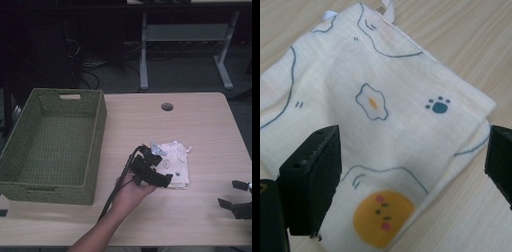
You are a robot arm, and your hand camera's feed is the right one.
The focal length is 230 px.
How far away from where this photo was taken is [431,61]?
17.7 cm

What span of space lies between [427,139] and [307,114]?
0.09 meters

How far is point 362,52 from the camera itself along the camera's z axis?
0.585 feet

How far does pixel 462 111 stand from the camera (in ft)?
0.54

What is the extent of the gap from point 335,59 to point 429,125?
0.09 metres

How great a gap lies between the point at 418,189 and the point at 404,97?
6.8 cm

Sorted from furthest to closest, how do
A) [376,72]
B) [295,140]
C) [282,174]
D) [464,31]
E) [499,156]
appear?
[464,31]
[376,72]
[295,140]
[499,156]
[282,174]

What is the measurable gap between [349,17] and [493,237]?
0.638 ft

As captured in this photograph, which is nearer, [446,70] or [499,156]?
[499,156]

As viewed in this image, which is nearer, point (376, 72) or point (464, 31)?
point (376, 72)

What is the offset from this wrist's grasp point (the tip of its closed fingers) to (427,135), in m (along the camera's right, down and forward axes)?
(0.015, 0.001, 0.046)

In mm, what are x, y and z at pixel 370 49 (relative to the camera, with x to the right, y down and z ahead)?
(-12, -62, 182)

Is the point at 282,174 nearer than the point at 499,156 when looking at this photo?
Yes

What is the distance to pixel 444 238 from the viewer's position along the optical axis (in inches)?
5.56

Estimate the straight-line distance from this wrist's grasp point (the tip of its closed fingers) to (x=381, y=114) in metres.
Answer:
0.06

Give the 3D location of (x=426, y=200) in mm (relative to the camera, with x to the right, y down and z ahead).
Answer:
(26, 47, 144)

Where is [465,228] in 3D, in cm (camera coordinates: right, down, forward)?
(5.1, 6.6, 14.4)

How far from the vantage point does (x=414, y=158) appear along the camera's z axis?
15.1cm

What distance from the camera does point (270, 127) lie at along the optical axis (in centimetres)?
15.3

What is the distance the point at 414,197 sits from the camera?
14.2cm

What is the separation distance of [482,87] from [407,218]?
0.410ft

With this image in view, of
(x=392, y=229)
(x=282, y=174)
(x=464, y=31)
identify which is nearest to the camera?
(x=282, y=174)

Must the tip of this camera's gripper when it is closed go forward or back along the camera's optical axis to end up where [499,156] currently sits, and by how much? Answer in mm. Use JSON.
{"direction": "back", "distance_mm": 24}

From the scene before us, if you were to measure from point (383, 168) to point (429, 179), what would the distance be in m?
0.03

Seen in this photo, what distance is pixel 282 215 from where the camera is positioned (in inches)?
2.22

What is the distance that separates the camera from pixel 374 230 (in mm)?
134

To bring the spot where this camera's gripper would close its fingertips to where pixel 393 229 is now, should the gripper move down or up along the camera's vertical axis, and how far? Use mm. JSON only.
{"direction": "down", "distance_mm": 55}
